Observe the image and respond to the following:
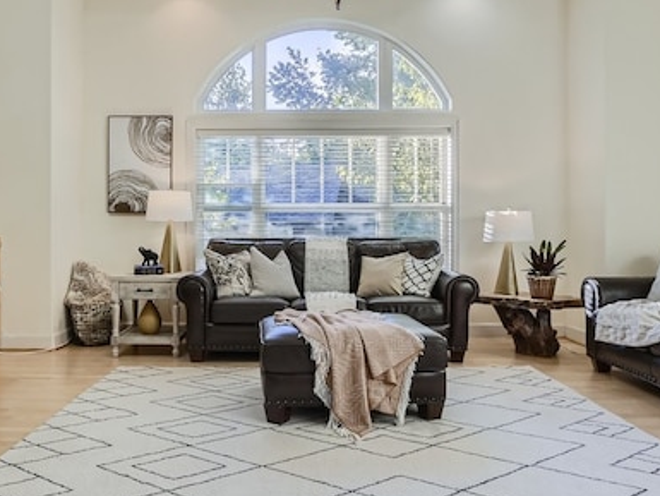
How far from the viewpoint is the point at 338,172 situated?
6.01 m

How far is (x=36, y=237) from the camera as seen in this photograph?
5120 mm

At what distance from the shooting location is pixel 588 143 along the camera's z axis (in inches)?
219

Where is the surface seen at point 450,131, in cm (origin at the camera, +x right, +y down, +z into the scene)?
(113, -111, 602)

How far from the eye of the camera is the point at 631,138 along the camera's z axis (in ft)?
17.5

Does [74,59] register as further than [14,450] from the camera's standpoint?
Yes

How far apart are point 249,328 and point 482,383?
5.71 ft

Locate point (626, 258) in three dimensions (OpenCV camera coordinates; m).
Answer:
(2.43, 0.08, 5.31)

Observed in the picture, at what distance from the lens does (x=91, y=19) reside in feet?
19.2

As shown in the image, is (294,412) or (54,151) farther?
(54,151)

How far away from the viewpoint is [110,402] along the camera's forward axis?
11.8 ft

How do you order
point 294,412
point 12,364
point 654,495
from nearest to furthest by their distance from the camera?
point 654,495
point 294,412
point 12,364

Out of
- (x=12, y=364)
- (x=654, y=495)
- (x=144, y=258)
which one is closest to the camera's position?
(x=654, y=495)

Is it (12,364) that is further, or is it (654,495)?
(12,364)

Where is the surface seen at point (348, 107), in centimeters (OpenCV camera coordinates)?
(17, -134, 600)

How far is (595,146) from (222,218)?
338 cm

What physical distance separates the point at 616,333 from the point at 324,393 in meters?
2.08

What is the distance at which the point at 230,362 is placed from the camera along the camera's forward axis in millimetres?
4829

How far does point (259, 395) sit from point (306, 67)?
3442 millimetres

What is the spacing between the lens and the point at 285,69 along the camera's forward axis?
6.01 m

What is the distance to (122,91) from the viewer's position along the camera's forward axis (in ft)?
19.3

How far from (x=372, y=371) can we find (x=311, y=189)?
309 cm

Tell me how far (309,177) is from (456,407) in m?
3.03
